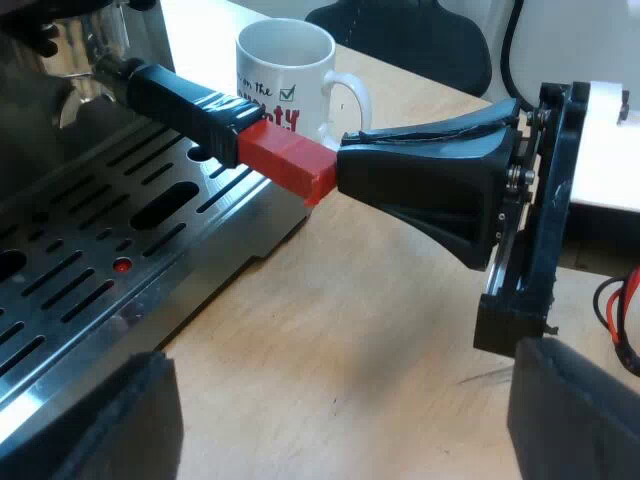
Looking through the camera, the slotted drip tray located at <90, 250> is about 366 mm away.
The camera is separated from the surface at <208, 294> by 388 mm.
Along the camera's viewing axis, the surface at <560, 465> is 99 mm out.
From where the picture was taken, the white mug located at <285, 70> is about 466 mm away.
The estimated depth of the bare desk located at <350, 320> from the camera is 420 mm.
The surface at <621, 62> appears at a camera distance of 1225 mm.
